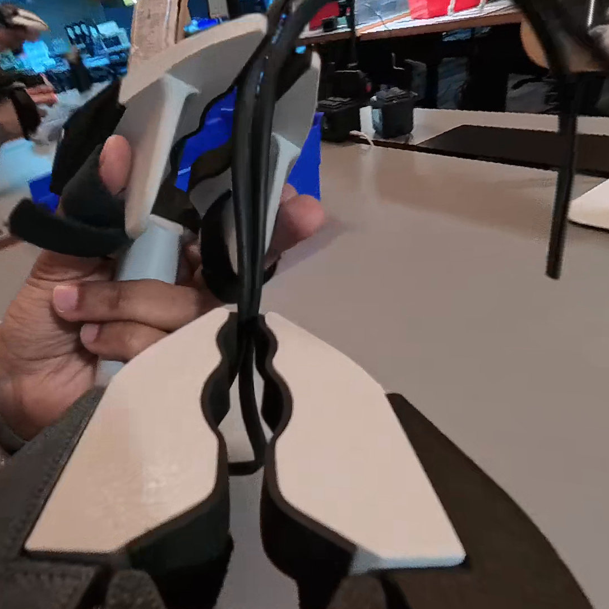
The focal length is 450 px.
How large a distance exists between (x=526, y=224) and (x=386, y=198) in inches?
6.25

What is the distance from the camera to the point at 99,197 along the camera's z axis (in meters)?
0.152

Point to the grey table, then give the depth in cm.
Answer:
(525, 414), 26.2 cm

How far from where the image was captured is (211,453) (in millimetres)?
77

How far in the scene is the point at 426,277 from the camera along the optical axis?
39.5 centimetres

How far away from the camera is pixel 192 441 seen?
7.9 cm

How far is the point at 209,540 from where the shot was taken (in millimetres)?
68

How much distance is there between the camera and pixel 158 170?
0.136 m

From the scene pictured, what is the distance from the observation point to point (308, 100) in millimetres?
153

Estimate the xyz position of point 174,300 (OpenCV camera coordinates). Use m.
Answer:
(-0.052, -0.001, 0.173)

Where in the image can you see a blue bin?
(218,136)

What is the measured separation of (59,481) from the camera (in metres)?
0.068

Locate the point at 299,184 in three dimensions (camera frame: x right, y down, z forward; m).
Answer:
(-0.010, -0.130, 0.514)
